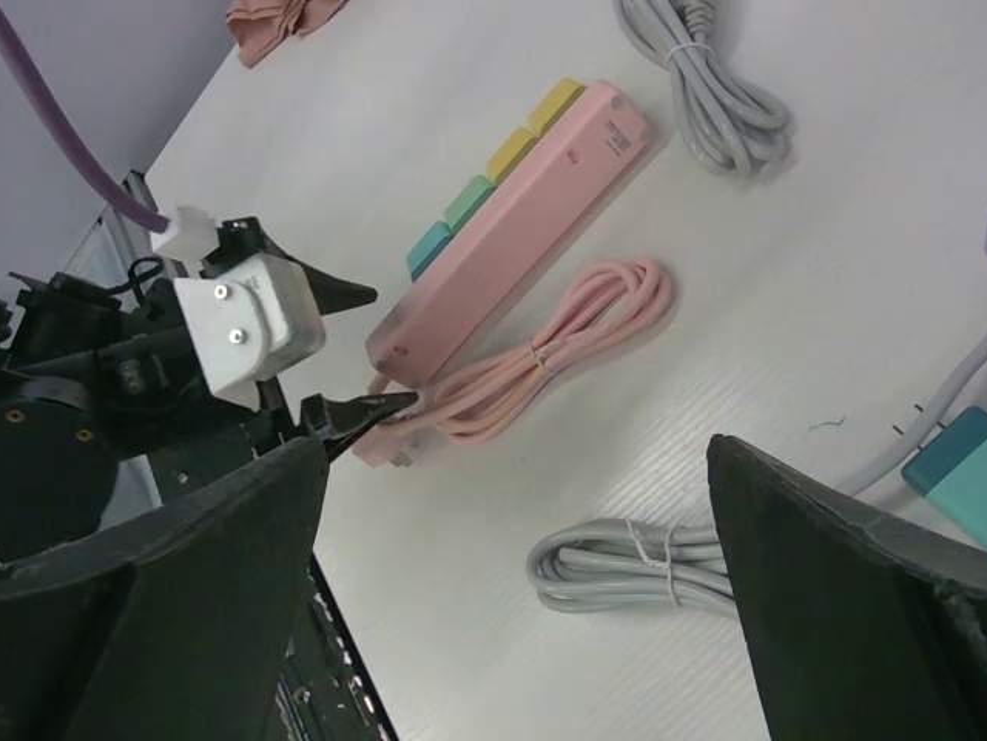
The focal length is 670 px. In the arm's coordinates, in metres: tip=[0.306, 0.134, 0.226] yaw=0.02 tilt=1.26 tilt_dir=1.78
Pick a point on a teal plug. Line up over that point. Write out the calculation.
Teal plug: at (978, 471)
Going straight down, the gripper lands at: (743, 526)
Gap right in the picture ≈ 0.098 m
Gap up in the picture ≈ 0.013 m
Picture right, in the arm's axes = (cos(yaw), sin(yaw)) = (cos(0.02), sin(0.02)) = (1.000, 0.020)
Picture up, in the arm's axes = (-sin(yaw), cos(yaw)) = (-0.020, 1.000)
Move = gap right * picture right + gap up * picture up = 0.098 * (1.000, 0.020) + 0.013 * (-0.020, 1.000) = (0.098, 0.015) m
Target = tip + move = (0.306, 0.134) + (0.098, 0.015) = (0.404, 0.149) m
Distance to move = sqrt(0.098^2 + 0.015^2) = 0.099 m
Lined up before moving (within 0.02 m)? 0.099 >= 0.02, so no
